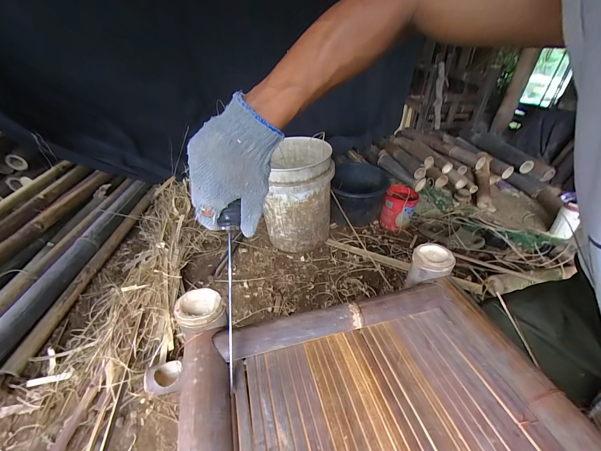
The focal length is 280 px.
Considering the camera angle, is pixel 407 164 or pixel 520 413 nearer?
pixel 520 413

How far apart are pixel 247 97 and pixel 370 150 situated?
5.329 ft

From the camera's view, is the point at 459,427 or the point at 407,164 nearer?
the point at 459,427

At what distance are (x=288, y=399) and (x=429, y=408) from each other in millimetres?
168

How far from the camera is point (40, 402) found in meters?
0.65

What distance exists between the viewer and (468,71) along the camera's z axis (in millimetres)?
2252

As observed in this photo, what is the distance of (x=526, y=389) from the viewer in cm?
33.1

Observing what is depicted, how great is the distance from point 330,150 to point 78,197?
996mm

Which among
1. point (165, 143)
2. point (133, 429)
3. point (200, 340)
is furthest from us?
point (165, 143)

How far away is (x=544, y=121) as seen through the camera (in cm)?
171.5

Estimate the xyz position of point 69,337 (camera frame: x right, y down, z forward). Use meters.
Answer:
(-0.667, 0.323, 0.803)

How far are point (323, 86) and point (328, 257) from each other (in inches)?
32.52

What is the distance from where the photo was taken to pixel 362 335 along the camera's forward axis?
41.2 centimetres

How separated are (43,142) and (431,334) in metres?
1.47

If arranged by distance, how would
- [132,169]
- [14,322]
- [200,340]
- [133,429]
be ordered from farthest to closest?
[132,169] → [14,322] → [133,429] → [200,340]

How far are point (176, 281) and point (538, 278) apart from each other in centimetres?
117.0

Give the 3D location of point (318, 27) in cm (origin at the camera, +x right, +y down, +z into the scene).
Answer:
(1.9, -20.9, 29.4)

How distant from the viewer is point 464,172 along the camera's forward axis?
148.0 cm

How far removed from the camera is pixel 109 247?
1.03 m

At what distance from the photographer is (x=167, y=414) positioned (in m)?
0.65

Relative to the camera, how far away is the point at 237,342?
383 millimetres

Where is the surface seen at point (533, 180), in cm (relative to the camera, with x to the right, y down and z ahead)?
(130.8, -25.2, 155.8)

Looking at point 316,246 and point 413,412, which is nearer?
point 413,412
